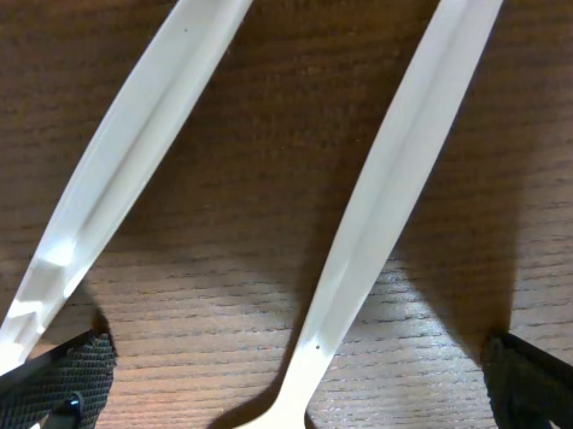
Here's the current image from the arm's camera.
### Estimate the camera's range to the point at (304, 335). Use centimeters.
Approx. 9.3 centimeters

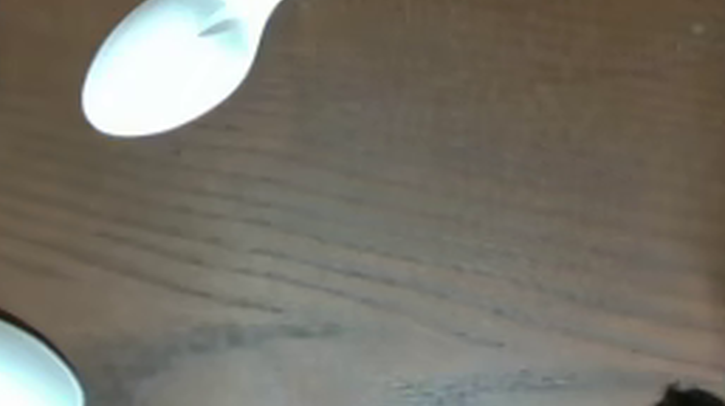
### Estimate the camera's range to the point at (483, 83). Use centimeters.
Approx. 26.5 centimeters

